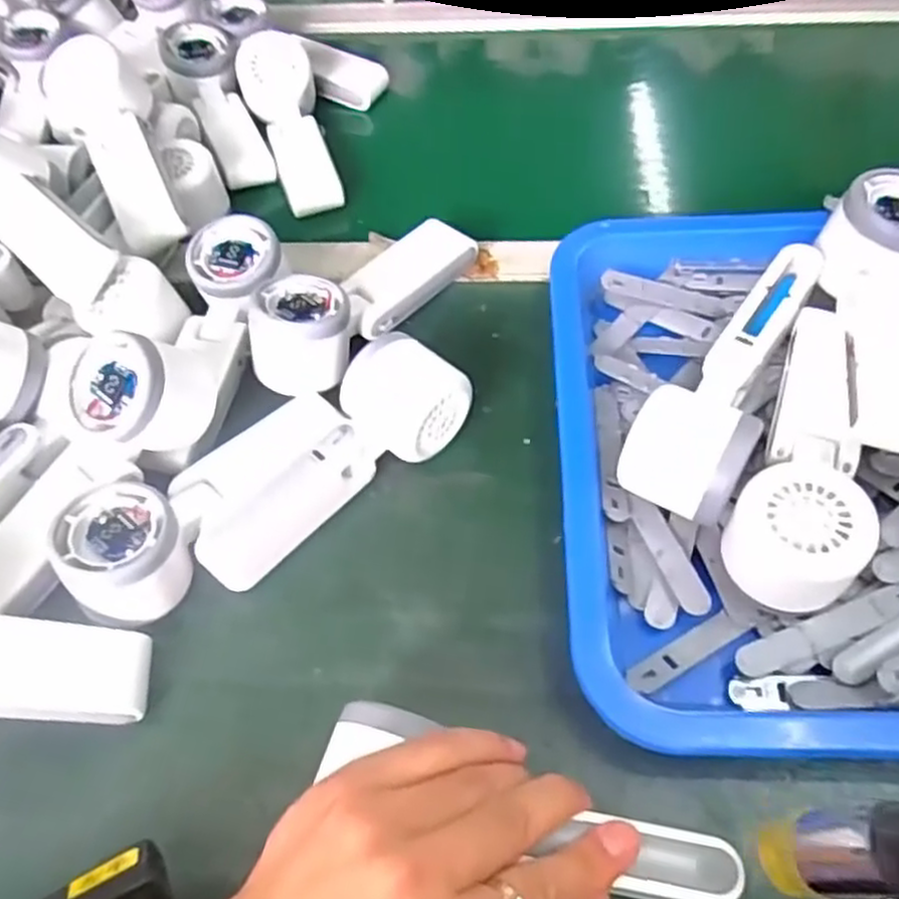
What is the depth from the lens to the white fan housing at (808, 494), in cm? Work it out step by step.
Edges: (841, 322), (745, 595)
True span across the line of sight ≈ 14.2 cm
Apparent span = √((841 − 745)² + (595 − 322)²) = 289 px
Focal length ≈ 740 px
Distance = focal length × true span ÷ apparent span = 740 × 14.2 ÷ 289 = 36.4 cm
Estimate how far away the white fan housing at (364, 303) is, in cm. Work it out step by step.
Edges: (249, 343), (476, 254)
True span across the line of sight ≈ 15.1 cm
Apparent span = √((476 − 249)² + (343 − 254)²) = 244 px
Distance = focal length × true span ÷ apparent span = 740 × 15.1 ÷ 244 = 45.8 cm
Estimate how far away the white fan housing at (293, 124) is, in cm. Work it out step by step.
Edges: (262, 30), (311, 214)
True span across the line of sight ≈ 14.8 cm
Apparent span = √((311 − 262)² + (214 − 30)²) = 190 px
Distance = focal length × true span ÷ apparent span = 740 × 14.8 ÷ 190 = 57.6 cm
